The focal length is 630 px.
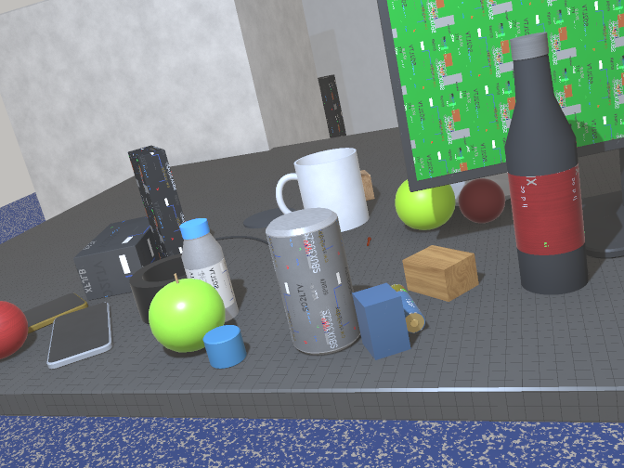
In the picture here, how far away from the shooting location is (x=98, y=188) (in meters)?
1.882

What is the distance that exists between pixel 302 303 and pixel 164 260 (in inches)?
11.38

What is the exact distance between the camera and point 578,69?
65.6cm

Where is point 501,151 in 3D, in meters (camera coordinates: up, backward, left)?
(0.088, -0.682, -0.203)

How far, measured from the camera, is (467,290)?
63.5 centimetres

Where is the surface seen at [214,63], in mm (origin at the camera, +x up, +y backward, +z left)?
(443, -1634, 253)

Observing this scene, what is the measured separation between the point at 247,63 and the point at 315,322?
118.1 cm

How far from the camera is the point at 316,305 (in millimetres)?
554

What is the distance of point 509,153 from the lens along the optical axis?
571mm

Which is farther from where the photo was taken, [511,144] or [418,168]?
[418,168]

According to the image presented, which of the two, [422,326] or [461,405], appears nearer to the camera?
[461,405]

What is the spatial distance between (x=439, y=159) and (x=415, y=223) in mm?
140

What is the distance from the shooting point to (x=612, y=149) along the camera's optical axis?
682 millimetres

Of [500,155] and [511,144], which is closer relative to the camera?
[511,144]

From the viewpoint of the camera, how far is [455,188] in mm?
967

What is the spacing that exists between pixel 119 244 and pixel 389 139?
0.790 m

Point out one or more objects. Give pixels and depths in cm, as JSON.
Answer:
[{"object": "ball", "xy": [481, 201], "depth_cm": 77.6}, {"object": "box", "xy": [115, 257], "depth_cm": 82.7}, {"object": "can", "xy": [314, 279], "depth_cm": 54.7}, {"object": "block", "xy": [382, 320], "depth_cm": 53.7}]

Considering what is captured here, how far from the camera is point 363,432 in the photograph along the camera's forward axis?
1.545 meters
